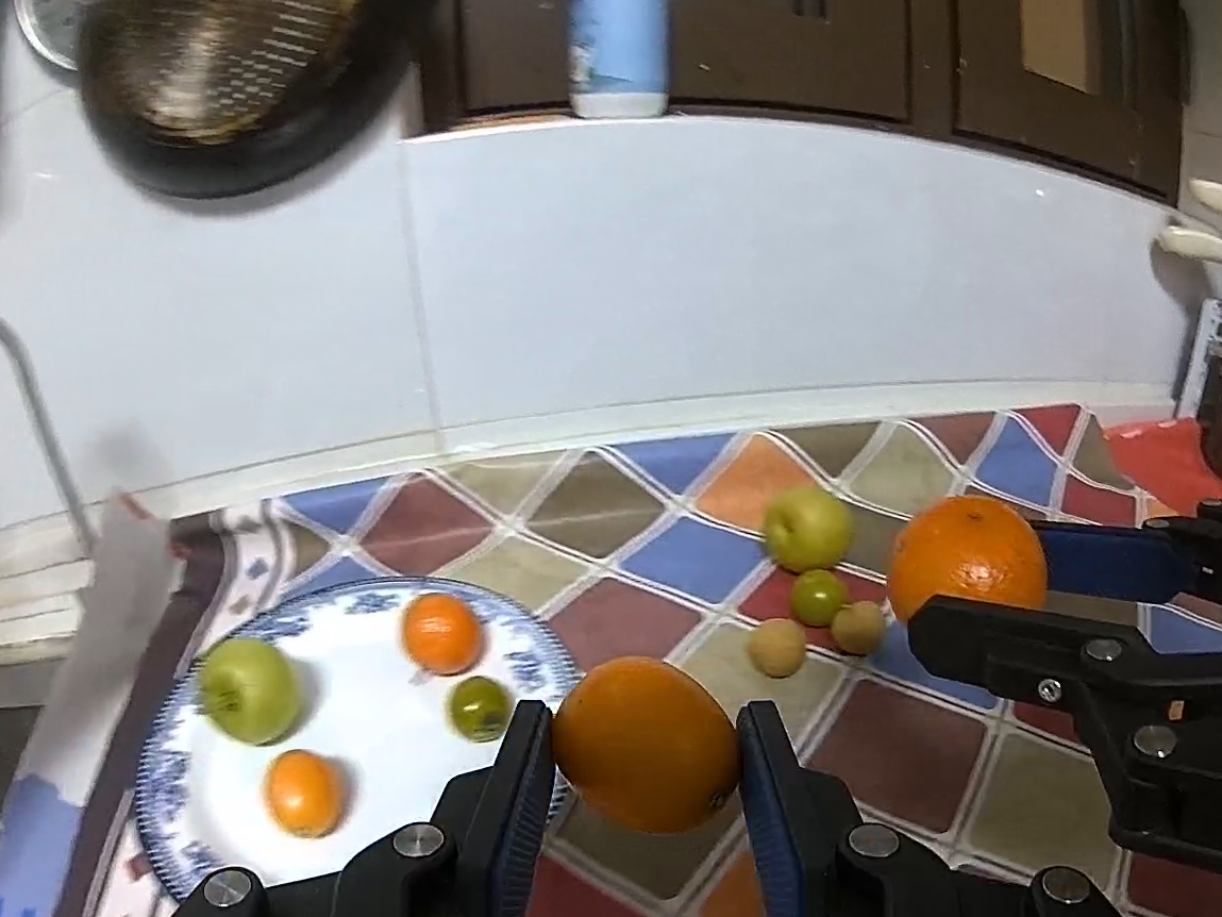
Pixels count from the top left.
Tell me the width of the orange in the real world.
approx. 3 centimetres

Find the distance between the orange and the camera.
approx. 11 centimetres

